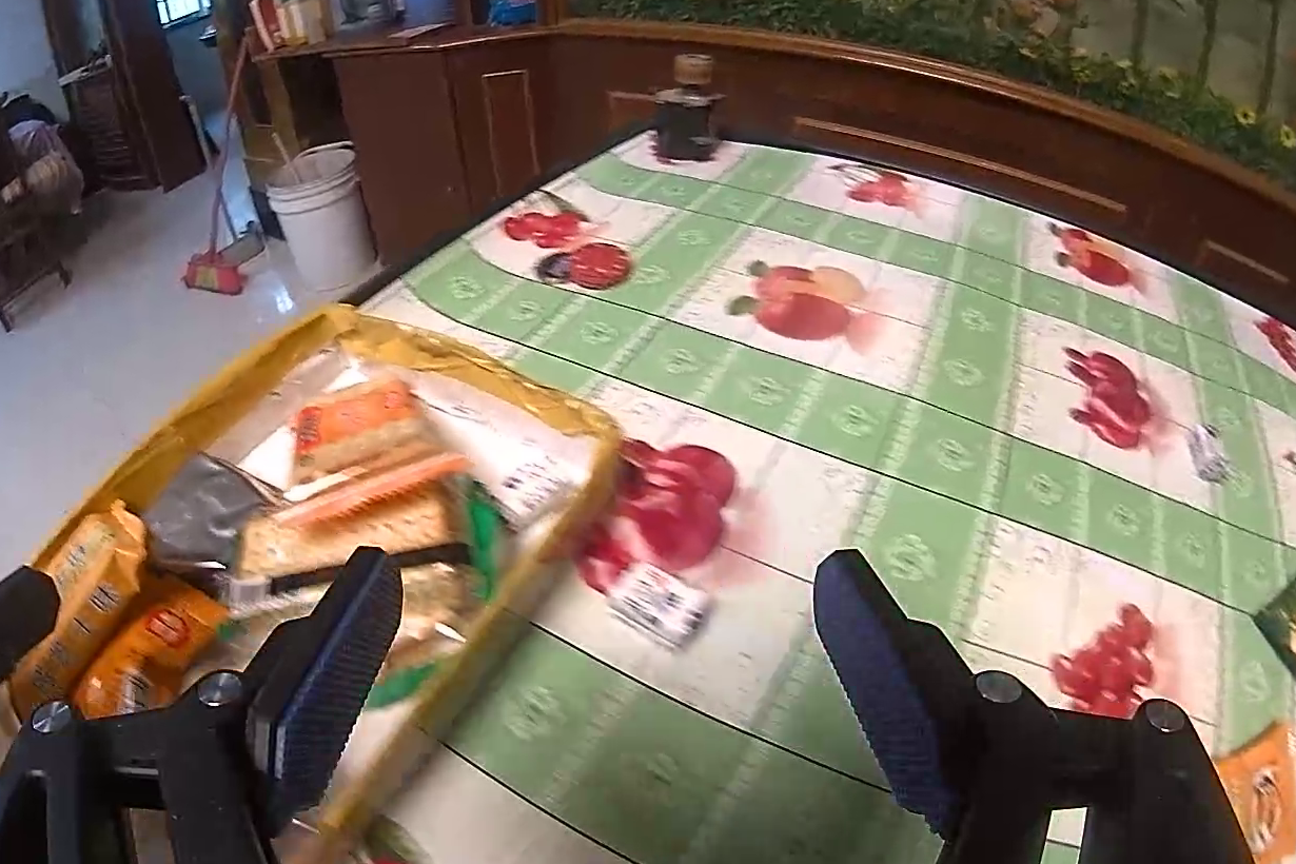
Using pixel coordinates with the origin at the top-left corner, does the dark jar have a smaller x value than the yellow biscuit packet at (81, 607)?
No.
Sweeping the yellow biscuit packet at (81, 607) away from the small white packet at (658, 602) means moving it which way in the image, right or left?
Left.
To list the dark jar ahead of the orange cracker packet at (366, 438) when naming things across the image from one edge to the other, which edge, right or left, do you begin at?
Right.
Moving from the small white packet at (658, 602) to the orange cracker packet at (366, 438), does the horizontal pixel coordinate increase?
No.
